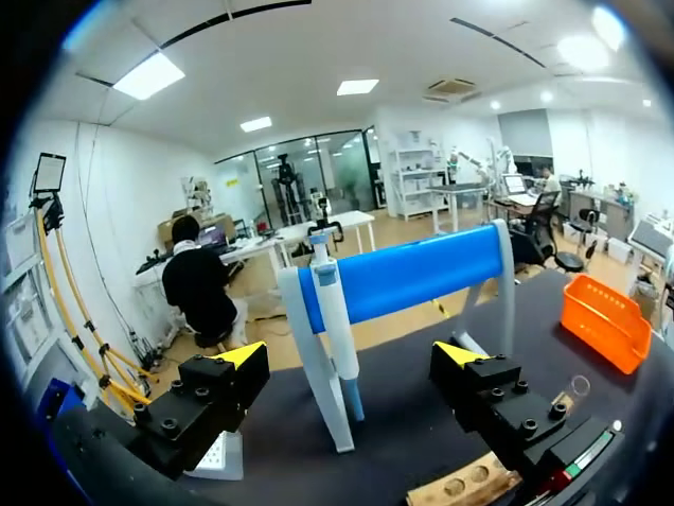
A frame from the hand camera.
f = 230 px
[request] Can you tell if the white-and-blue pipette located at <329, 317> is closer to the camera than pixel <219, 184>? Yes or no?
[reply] Yes
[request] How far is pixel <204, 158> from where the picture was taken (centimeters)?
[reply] Approximately 427.5 cm.
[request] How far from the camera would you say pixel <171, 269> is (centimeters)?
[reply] It's about 111.2 cm away.
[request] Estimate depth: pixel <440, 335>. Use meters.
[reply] Roughly 0.434 m.
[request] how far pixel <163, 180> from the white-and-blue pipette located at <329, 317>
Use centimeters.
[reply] Estimated: 380.4 cm.
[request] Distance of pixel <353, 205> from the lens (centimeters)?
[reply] Estimated at 582.7 cm.
